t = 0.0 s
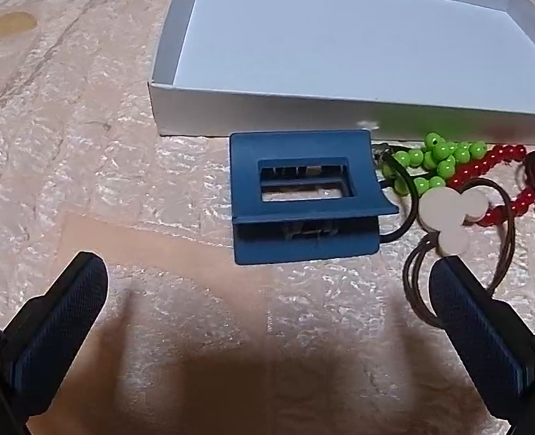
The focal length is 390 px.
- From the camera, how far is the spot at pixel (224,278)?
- Around 15.6 cm.
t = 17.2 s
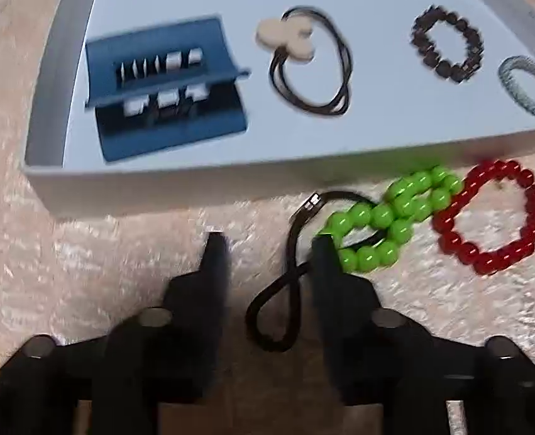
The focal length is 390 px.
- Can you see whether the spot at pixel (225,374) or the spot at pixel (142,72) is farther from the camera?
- The spot at pixel (142,72).
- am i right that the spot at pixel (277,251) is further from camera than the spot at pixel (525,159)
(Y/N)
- N.
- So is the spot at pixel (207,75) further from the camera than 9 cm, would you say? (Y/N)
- Y.
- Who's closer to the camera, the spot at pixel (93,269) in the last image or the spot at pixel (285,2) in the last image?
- The spot at pixel (93,269) in the last image.
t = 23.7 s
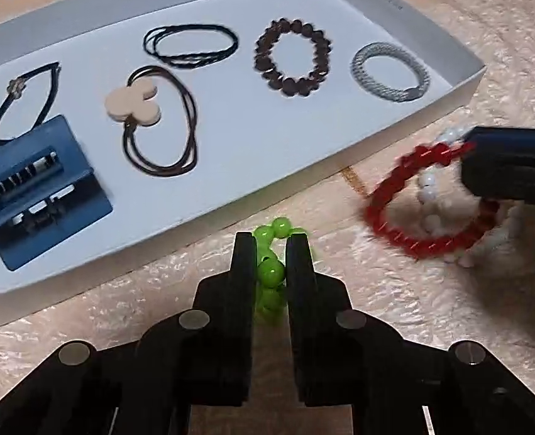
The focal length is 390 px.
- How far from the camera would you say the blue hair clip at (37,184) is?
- Around 15.8 cm.
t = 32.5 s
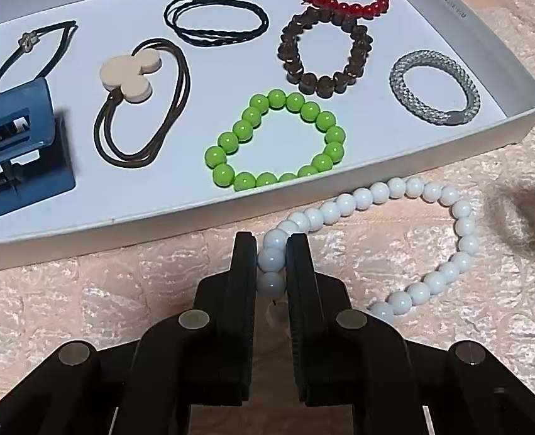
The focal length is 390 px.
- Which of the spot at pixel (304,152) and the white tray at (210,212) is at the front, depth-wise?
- The white tray at (210,212).
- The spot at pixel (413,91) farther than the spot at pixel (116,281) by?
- Around 5.9 cm.
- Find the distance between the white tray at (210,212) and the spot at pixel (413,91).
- Around 14.0 cm.
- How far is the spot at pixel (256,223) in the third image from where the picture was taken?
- Around 18.3 cm.
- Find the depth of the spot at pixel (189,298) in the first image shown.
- Around 15.0 cm.
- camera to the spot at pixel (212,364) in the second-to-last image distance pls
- Around 7.8 cm.
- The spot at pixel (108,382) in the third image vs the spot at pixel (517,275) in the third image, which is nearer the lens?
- The spot at pixel (108,382) in the third image.
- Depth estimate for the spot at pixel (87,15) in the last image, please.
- Around 22.2 cm.
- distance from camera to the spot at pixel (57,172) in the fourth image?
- Around 15.6 cm.
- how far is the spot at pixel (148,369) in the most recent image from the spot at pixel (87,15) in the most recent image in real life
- Around 24.9 cm.
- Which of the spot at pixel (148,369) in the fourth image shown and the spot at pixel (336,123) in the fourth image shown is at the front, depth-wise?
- The spot at pixel (148,369) in the fourth image shown.
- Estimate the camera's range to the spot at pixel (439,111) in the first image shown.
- Around 17.6 cm.
